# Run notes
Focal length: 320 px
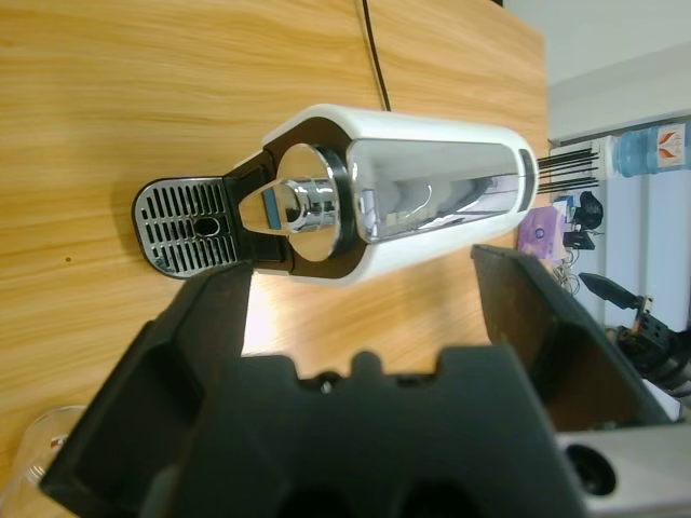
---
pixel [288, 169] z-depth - 182 millimetres.
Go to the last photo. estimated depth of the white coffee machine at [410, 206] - 173 millimetres.
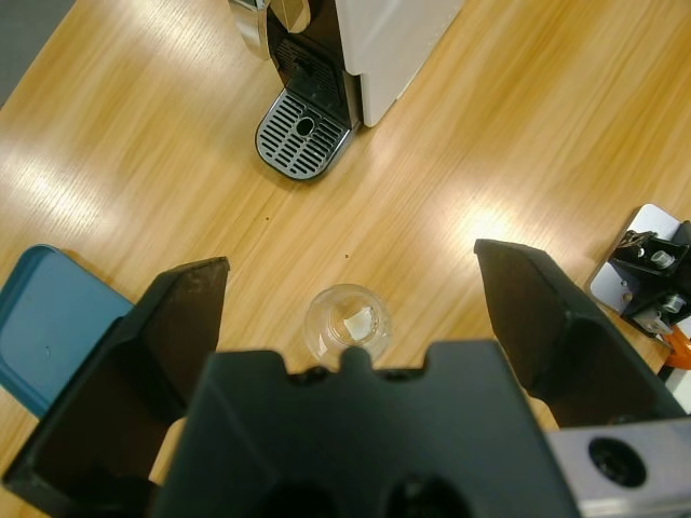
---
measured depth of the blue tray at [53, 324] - 366 millimetres.
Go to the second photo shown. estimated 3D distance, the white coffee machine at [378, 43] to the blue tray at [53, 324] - 449 millimetres.
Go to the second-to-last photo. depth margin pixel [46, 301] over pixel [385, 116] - 60 millimetres.
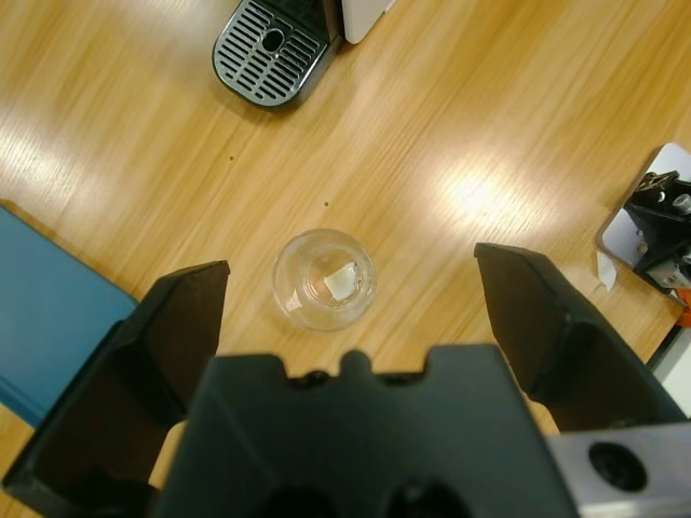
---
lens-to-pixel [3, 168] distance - 307 millimetres.
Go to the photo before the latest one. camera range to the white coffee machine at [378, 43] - 234 millimetres.
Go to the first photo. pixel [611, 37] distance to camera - 1530 millimetres.
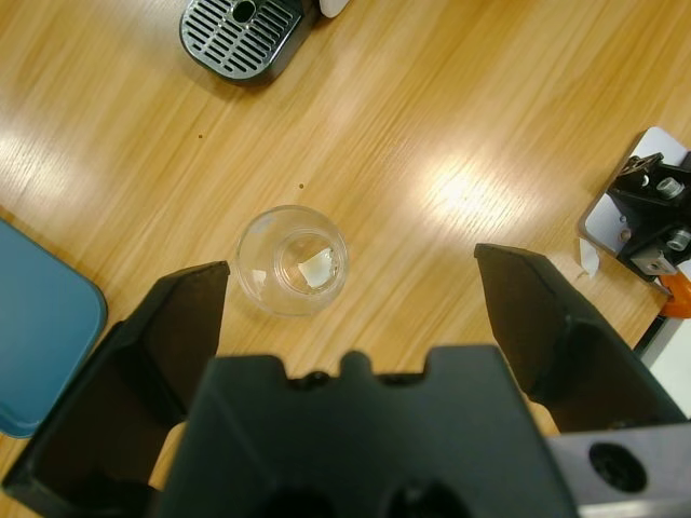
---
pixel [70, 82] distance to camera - 278 millimetres.
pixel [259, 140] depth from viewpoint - 279 millimetres.
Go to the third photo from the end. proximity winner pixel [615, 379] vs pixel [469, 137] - Pixel [615, 379].
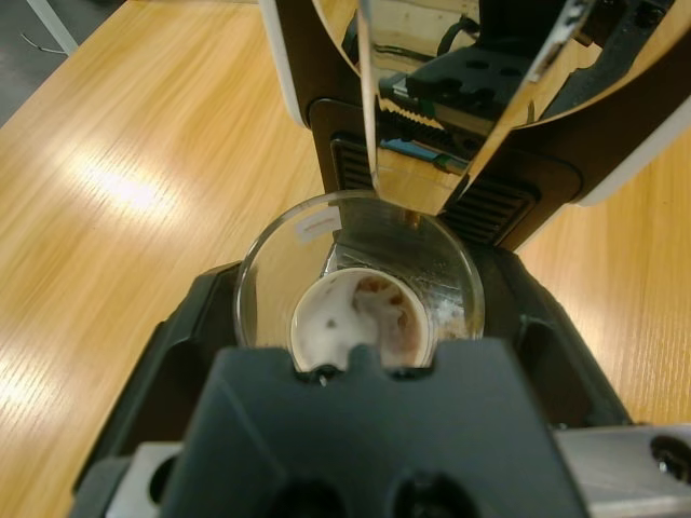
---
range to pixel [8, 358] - 194 millimetres.
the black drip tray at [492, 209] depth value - 109 millimetres.
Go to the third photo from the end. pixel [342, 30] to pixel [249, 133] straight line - 116 millimetres.
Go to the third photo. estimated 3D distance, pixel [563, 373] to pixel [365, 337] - 226 millimetres.
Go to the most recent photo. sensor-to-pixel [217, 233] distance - 222 millimetres.
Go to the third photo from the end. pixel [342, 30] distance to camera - 264 millimetres.
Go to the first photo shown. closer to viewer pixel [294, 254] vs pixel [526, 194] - Pixel [294, 254].
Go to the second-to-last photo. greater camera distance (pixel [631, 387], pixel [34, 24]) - Pixel [34, 24].
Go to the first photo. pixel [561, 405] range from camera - 78 millimetres.
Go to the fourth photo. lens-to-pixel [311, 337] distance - 287 millimetres.
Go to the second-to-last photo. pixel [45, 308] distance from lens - 289 millimetres.
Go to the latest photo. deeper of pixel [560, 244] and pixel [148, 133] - Pixel [148, 133].
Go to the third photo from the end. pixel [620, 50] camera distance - 274 millimetres.
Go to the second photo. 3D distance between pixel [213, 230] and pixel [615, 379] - 366 millimetres.
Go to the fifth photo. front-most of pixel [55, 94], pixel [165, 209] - Pixel [165, 209].
